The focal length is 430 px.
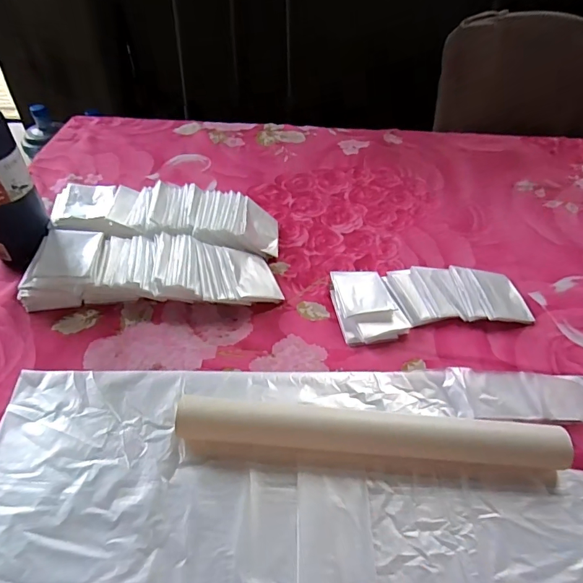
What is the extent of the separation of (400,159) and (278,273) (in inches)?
14.43

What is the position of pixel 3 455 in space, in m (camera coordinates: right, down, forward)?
(-0.265, 0.151, 0.394)

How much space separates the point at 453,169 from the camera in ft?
2.487

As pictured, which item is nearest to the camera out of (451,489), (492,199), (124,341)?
(451,489)

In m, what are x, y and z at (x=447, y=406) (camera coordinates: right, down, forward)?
(0.162, 0.120, 0.445)

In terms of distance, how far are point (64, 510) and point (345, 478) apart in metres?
0.246

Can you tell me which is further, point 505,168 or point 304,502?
point 505,168

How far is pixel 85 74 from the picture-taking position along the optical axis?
4.700 ft

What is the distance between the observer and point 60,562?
0.342 metres

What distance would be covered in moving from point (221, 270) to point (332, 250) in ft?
0.555

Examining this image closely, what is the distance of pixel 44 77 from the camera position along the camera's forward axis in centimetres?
145.3

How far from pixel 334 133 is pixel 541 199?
1.269 feet

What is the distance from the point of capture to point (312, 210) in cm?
66.8

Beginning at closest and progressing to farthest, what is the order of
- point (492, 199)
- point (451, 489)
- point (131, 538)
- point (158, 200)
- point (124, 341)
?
1. point (131, 538)
2. point (451, 489)
3. point (124, 341)
4. point (158, 200)
5. point (492, 199)

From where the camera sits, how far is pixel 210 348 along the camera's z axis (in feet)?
1.595

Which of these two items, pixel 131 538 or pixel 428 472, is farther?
pixel 428 472

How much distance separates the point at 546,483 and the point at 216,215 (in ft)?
1.550

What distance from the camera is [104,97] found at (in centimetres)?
150.1

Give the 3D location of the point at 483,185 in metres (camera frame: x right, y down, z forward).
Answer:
(0.330, -0.182, 0.736)

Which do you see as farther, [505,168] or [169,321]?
[505,168]

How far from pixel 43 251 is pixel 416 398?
0.466 metres

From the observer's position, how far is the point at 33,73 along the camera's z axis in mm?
1443

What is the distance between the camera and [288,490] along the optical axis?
384 mm
